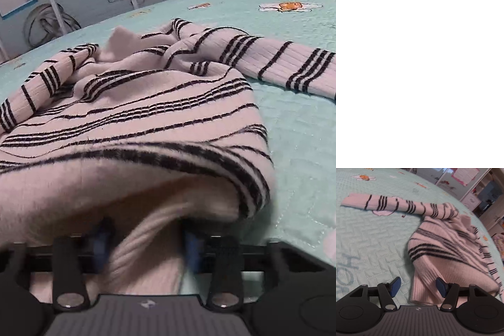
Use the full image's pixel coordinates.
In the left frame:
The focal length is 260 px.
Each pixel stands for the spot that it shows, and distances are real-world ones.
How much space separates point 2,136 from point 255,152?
0.351m

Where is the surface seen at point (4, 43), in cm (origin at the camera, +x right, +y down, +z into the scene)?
(-154.6, -118.5, 195.0)

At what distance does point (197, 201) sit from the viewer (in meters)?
0.113

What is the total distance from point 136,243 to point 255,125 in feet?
0.411

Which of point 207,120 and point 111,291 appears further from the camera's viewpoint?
point 207,120

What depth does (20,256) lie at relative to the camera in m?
0.075

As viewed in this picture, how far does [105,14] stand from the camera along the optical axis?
1.929 m

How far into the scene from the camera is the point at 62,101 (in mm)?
379

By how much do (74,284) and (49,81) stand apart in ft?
1.203

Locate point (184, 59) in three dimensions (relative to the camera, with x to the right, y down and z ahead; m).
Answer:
(0.022, -0.137, 0.312)

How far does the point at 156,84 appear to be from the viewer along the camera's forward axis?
0.296 metres

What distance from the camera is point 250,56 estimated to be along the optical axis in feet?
0.903

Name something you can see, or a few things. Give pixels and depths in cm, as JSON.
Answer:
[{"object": "sweater", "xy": [134, 115], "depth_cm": 25.8}]

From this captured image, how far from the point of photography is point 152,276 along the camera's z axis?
11.4 cm

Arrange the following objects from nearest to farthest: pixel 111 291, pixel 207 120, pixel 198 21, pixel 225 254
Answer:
1. pixel 225 254
2. pixel 111 291
3. pixel 207 120
4. pixel 198 21

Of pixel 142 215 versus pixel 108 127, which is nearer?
pixel 142 215

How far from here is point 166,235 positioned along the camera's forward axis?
12.3cm

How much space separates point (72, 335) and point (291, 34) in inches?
19.48
